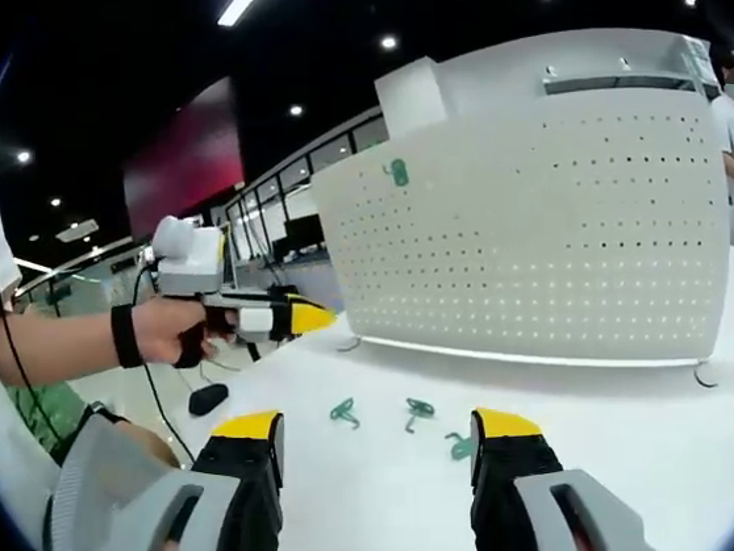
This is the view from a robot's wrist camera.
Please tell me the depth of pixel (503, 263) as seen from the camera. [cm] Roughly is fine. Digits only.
35
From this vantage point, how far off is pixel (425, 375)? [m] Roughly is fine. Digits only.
0.42
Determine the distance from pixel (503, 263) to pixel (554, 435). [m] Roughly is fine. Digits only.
0.24
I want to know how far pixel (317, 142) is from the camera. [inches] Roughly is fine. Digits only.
172
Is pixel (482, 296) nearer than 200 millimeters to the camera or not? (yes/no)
no
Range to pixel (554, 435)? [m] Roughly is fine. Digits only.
0.22
